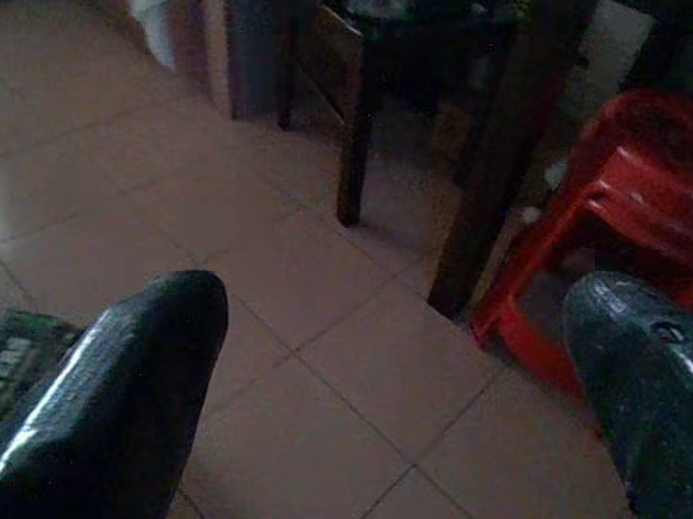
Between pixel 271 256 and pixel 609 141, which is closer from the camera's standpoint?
pixel 609 141

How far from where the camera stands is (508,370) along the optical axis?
93.7 cm

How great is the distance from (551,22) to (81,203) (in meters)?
0.89

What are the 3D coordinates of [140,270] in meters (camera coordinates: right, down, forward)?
(-0.364, 0.020, 0.977)

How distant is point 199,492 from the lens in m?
0.75

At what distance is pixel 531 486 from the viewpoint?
31.91 inches

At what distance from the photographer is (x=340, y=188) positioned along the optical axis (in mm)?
1095

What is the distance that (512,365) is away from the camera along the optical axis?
94.8 centimetres

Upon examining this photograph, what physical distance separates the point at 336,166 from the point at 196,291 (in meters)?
1.19

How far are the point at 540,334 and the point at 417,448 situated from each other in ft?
0.86

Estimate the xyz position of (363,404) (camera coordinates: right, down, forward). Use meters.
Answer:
(0.027, 0.232, 0.868)

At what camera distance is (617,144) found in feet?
2.31

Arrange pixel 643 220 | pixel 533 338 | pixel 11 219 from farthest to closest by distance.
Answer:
1. pixel 11 219
2. pixel 533 338
3. pixel 643 220

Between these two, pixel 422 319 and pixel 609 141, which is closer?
pixel 609 141

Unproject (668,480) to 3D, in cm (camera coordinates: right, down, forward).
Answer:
(4.2, 2.9, 6.9)

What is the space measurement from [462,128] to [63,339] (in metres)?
0.92

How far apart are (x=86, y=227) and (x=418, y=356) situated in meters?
0.66

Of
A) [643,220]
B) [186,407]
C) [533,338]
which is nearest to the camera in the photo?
[186,407]

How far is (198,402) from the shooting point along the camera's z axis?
92mm

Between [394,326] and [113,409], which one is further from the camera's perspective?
[394,326]

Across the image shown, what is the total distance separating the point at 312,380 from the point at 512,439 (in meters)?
0.33

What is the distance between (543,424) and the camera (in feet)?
2.88

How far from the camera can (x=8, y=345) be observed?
683mm
